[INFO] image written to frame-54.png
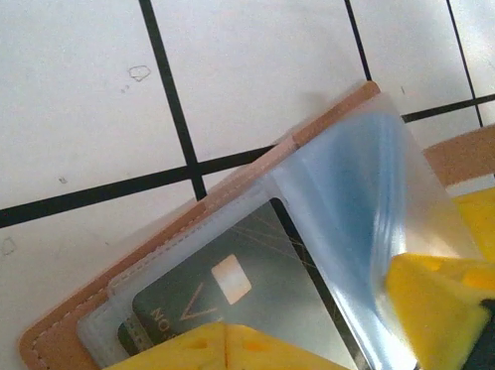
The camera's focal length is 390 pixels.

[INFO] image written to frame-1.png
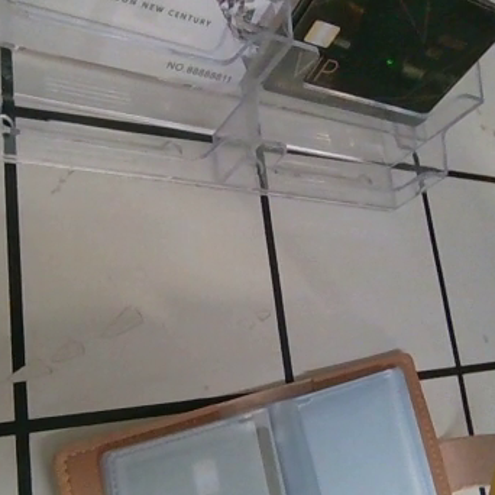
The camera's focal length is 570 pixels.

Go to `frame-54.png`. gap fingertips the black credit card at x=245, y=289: 0.7 inches
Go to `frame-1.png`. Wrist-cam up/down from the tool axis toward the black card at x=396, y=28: up
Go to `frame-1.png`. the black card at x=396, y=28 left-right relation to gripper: right
